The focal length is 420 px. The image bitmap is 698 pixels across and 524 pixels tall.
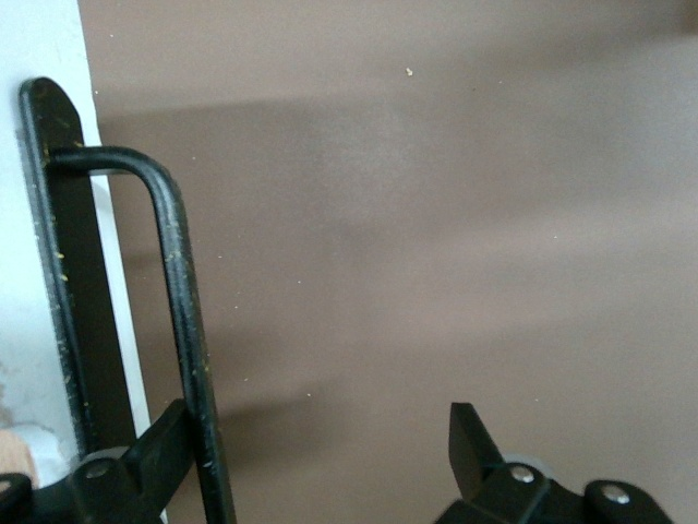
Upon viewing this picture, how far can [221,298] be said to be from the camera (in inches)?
11.41

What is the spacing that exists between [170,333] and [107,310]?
0.485 ft

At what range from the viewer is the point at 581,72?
321 millimetres

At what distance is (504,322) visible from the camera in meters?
0.323

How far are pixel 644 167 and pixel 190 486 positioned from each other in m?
0.419

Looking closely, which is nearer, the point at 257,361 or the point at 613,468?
the point at 257,361

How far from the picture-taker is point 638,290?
1.111 ft

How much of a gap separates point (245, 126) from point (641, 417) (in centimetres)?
38.6

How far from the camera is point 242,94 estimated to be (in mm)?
285

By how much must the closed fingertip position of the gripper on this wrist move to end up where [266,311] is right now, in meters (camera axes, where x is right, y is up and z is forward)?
(-0.049, 0.031, 0.131)

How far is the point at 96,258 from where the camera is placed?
144mm

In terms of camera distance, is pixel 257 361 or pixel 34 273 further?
pixel 257 361

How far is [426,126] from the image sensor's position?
305mm

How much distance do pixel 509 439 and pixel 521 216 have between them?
0.173m

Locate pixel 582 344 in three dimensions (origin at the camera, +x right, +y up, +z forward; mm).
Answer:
(183, -62, 334)

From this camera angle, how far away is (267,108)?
0.288 meters

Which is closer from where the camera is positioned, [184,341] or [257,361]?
[184,341]

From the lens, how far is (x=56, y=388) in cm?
12.9

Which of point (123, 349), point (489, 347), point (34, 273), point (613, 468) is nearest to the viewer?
point (34, 273)

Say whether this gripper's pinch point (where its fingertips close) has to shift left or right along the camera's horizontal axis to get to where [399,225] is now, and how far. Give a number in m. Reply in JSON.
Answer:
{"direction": "right", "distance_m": 0.044}

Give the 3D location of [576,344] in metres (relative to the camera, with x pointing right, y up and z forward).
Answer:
(0.177, -0.062, 0.333)

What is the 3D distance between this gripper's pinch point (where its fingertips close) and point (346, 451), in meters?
0.163

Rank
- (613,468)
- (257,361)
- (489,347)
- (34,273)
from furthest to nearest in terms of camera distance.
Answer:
(613,468) → (489,347) → (257,361) → (34,273)

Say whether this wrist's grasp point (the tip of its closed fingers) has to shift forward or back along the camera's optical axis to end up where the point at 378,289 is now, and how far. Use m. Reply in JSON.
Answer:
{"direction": "forward", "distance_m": 0.142}

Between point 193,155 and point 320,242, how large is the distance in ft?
0.338

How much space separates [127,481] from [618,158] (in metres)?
0.375

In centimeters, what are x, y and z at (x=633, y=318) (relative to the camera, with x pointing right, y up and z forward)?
(22.7, -4.2, 33.9)
